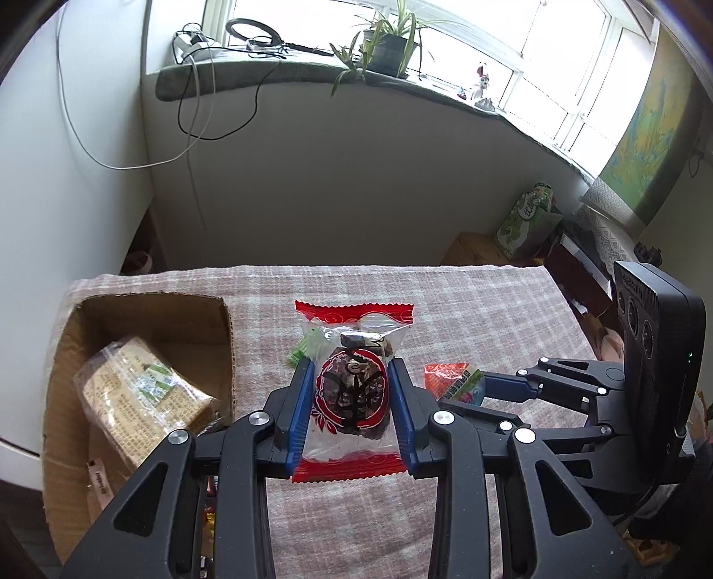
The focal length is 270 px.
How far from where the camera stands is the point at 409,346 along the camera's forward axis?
287mm

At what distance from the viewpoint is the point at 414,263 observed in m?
0.976

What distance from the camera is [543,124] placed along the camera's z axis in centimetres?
129.4

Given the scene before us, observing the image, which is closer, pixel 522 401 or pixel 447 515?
pixel 447 515

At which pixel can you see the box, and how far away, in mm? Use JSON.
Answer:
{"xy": [134, 312], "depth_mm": 187}

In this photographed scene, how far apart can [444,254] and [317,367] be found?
951mm

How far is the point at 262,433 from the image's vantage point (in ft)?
0.237

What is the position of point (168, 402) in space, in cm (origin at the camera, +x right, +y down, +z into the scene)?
(-12.5, 7.3, 14.6)

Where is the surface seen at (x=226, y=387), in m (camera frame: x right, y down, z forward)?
(-0.108, 0.079, 0.210)

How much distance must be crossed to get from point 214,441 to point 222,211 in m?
0.661

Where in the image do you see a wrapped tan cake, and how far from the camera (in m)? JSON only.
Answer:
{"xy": [143, 397], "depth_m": 0.139}

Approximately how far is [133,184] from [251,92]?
0.308 meters

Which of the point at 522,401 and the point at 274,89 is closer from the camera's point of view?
the point at 522,401

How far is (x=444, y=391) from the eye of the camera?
16.4cm

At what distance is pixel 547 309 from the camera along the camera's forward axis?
0.392 m

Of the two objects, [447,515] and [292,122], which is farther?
[292,122]

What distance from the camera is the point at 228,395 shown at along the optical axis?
0.205 m

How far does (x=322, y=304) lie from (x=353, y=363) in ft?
0.622

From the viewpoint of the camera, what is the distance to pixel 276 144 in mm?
519
